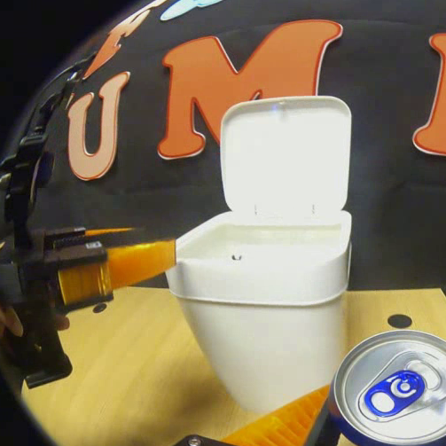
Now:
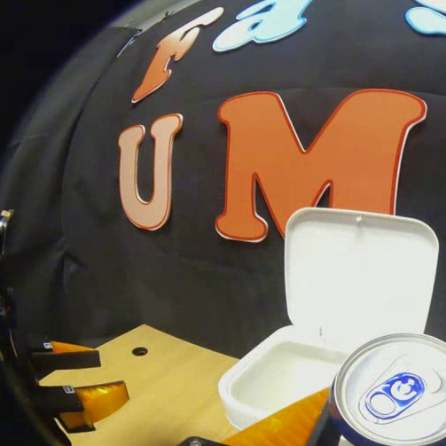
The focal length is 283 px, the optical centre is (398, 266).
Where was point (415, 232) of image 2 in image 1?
[330, 107]
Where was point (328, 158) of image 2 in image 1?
[257, 74]
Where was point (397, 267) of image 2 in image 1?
[316, 139]
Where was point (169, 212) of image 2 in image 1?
[115, 155]
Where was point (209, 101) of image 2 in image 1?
[155, 55]
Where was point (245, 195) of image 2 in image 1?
[184, 117]
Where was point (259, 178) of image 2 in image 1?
[197, 101]
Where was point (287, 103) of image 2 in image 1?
[224, 41]
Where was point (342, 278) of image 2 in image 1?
[271, 158]
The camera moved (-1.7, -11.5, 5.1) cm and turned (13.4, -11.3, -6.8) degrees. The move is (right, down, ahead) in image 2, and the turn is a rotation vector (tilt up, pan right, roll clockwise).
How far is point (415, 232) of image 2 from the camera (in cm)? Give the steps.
Same point in image 1: (330, 107)
Lens distortion: too large to triangulate
Estimated depth ≈ 31.1 cm
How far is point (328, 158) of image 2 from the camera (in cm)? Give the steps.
Same point in image 1: (257, 74)
Lens distortion: too large to triangulate
Estimated depth ≈ 37.4 cm
